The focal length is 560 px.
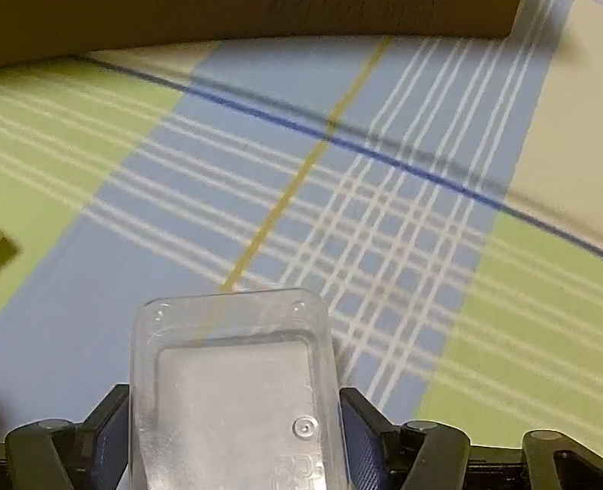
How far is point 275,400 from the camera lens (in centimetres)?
13.3

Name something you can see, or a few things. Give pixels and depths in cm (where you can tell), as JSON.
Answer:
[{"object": "cloth", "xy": [466, 210], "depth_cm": 20.7}, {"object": "clear plastic tray", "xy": [238, 422]}]

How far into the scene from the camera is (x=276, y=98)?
23.7 cm

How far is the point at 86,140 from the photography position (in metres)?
0.229

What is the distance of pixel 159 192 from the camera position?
214mm

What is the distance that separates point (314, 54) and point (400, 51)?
4.0 centimetres

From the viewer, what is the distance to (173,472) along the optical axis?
12.0cm

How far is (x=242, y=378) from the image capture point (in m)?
0.136

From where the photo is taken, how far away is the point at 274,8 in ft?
0.791

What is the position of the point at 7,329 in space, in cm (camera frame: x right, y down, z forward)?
(-10.5, 3.0, 18.3)

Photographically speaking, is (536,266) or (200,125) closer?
(536,266)

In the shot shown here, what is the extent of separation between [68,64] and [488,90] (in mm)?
202

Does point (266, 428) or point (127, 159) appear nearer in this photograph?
point (266, 428)

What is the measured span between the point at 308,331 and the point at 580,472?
0.081 meters

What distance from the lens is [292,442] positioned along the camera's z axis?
0.416 feet

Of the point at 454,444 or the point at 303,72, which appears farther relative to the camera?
the point at 303,72

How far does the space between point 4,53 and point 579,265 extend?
27.9cm

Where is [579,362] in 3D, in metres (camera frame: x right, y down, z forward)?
(0.096, 0.039, 0.175)
